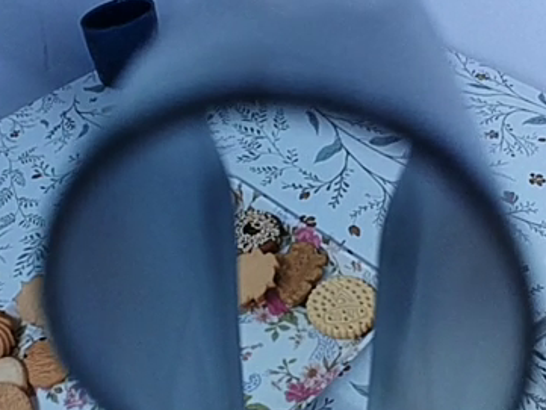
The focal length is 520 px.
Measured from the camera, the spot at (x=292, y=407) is 29.7 cm away.
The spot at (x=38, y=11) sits 60.2 cm from the camera.
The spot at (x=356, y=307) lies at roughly 33.1 cm from the camera.
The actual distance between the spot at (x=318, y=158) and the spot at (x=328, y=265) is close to 12.7 cm.
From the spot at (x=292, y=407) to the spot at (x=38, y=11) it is 58.3 cm.
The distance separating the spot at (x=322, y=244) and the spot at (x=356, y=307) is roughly 6.0 cm.
